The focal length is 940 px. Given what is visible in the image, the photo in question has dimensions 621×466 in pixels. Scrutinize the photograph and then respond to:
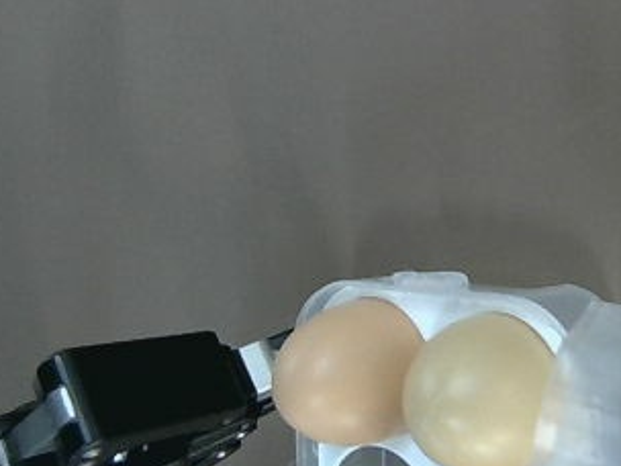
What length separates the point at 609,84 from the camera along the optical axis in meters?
0.260

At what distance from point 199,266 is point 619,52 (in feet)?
0.703

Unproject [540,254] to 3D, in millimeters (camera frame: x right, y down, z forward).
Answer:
(70, 7, 283)

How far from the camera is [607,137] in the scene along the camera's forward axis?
0.263 meters

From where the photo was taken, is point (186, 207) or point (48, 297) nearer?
point (186, 207)

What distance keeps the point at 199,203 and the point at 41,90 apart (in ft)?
0.440

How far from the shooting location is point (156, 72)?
42.0 cm

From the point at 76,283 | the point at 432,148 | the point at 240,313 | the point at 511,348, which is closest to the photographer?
the point at 511,348

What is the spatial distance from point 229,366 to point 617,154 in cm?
13.3

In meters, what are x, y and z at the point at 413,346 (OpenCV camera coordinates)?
(0.029, 0.032, 0.264)

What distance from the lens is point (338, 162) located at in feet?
1.130

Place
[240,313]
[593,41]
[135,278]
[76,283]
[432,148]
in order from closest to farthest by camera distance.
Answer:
[593,41] → [432,148] → [240,313] → [135,278] → [76,283]

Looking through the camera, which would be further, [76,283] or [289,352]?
[76,283]

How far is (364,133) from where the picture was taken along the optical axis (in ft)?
1.092

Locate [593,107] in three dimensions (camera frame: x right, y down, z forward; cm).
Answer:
(8.2, -3.6, 26.5)

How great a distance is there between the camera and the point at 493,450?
9.08 inches

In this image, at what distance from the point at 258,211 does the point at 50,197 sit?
0.522 feet

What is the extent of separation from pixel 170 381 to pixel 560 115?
13.8 cm

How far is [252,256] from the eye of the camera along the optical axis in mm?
385

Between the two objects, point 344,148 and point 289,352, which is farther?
point 344,148

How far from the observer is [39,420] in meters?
0.266

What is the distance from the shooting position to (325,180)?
1.148ft

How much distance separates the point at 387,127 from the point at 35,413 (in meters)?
0.142
